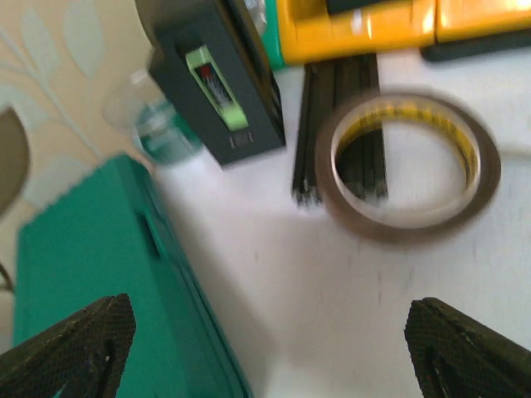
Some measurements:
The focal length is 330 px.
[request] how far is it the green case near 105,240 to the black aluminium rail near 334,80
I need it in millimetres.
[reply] ~205 millimetres
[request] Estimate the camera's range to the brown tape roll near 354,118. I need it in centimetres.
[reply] ~20.1 centimetres
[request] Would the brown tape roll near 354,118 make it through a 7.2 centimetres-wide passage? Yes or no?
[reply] no
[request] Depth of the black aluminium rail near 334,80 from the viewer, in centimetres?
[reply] ~25.6 centimetres
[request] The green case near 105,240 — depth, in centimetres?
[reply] ~21.2 centimetres
